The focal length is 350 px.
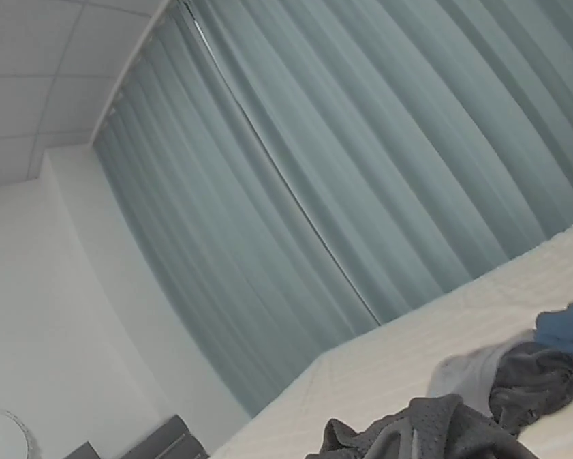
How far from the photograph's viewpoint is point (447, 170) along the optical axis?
4.716 feet

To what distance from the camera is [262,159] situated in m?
2.057

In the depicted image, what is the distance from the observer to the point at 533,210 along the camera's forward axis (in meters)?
1.238

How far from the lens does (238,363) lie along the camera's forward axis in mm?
2685

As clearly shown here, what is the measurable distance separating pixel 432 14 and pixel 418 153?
0.638 metres

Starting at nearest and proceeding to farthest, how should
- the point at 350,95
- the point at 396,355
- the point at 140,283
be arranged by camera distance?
1. the point at 396,355
2. the point at 350,95
3. the point at 140,283

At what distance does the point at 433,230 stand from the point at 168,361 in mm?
2267

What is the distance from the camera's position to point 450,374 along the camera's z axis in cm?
43.9

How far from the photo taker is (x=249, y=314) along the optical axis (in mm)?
2445

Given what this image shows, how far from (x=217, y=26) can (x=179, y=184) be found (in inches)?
41.57

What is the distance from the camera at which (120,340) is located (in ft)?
9.052

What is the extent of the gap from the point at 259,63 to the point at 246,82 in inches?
5.20

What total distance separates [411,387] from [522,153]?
1.095 meters

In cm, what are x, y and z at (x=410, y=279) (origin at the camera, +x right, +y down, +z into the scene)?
(60.0, 25.3, 166.3)

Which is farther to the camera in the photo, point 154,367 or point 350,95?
point 154,367

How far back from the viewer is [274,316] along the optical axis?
2300mm

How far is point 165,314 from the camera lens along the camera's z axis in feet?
9.698

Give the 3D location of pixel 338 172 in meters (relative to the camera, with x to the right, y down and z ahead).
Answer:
(0.255, -0.284, 1.777)

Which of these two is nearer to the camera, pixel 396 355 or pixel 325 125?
pixel 396 355

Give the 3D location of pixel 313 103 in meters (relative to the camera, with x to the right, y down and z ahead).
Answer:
(0.112, -0.640, 1.786)

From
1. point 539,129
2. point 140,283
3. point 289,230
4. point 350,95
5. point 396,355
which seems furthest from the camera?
point 140,283

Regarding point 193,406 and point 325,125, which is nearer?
point 325,125

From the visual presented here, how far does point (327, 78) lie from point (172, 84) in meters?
1.240
